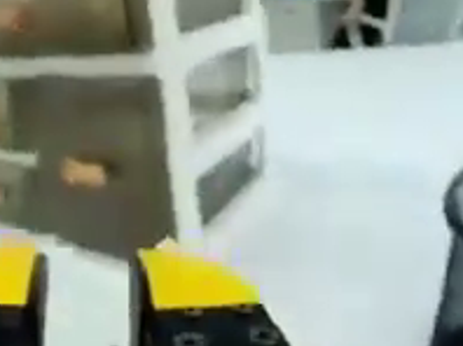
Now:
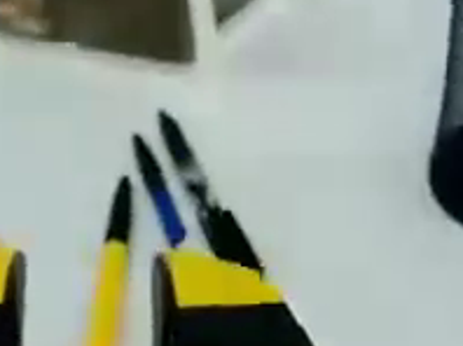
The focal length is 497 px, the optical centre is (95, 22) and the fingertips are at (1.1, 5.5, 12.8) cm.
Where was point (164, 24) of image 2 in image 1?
[149, 229]
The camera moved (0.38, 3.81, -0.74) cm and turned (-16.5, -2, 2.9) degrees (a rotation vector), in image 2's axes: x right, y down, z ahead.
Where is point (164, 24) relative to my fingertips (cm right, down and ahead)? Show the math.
In image 1: (149, 229)
Lens distortion: too large to triangulate
Estimated depth ≈ 31.7 cm
Right of the camera = (x - centre x) * depth / focal length = (164 - 95) * 31.7 / 497 = 4.4 cm
Down from the camera = (y - centre y) * depth / focal length = (24 - 22) * 31.7 / 497 = 0.1 cm
Offset = (right, down, depth) - fingertips = (4.4, 0.1, 31.7) - (1.1, 5.5, 12.8) = (3.3, -5.4, 18.9) cm
Between the fingers? no
